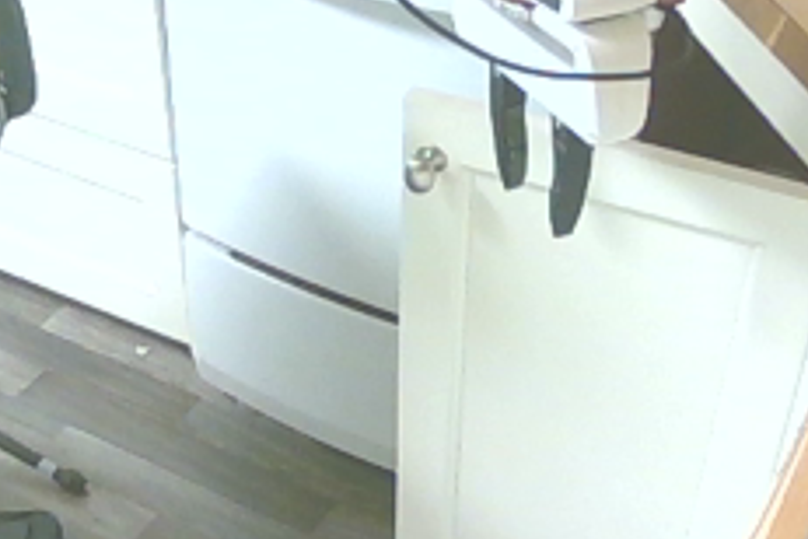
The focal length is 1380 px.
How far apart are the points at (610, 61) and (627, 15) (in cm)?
3.2
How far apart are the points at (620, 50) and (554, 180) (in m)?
0.126
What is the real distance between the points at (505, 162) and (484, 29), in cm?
9.9
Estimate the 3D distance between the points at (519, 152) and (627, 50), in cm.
18.0
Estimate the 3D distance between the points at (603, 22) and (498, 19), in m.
0.119
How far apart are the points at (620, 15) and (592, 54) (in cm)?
3.3
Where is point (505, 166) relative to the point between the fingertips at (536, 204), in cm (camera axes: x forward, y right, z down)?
1.2, -2.2, -2.8
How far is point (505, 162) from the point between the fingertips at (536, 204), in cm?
3.9
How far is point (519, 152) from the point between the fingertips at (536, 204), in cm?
4.1
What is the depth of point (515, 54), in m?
0.909
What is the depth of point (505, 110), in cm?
96.1
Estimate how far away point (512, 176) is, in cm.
99.2
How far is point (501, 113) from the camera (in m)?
0.966
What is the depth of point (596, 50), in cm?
81.2
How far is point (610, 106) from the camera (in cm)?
82.9
